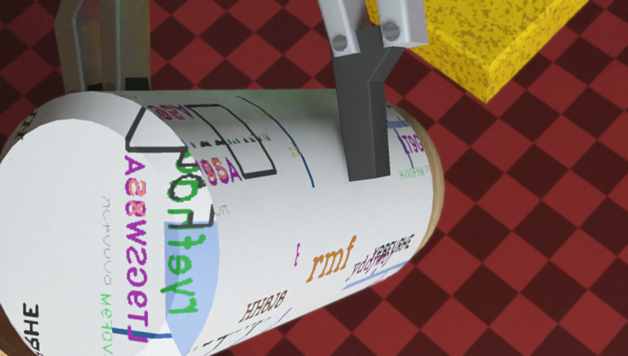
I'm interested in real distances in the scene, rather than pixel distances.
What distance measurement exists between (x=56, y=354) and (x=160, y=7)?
127.2 cm

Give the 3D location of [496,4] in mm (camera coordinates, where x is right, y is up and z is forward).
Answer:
(83, 79, 453)

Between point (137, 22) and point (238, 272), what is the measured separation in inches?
4.54

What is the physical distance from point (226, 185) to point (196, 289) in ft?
0.078

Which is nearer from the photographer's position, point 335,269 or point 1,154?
point 1,154

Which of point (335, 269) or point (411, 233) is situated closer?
point (335, 269)

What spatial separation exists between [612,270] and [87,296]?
107.6cm

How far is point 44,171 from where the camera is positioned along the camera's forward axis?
22.4cm

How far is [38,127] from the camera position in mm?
224

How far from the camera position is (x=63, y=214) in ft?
0.729

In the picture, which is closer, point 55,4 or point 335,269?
point 335,269

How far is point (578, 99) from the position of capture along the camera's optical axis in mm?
1324

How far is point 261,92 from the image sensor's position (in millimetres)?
278

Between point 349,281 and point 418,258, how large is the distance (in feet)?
3.165

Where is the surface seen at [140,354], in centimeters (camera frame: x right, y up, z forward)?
(-3.8, -3.8, 21.6)

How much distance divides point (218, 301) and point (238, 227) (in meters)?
0.017

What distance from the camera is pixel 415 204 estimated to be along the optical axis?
31.0 cm

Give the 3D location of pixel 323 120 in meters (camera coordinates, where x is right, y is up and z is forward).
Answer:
(0.003, 0.016, 0.277)

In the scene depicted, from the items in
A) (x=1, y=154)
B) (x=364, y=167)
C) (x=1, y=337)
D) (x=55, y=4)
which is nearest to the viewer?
(x=1, y=154)

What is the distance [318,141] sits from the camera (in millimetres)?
264

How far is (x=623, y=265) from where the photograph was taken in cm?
121.3

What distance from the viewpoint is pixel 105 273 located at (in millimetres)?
218

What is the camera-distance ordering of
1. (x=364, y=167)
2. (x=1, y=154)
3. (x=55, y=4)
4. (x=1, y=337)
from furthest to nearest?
(x=55, y=4) > (x=1, y=337) > (x=364, y=167) > (x=1, y=154)
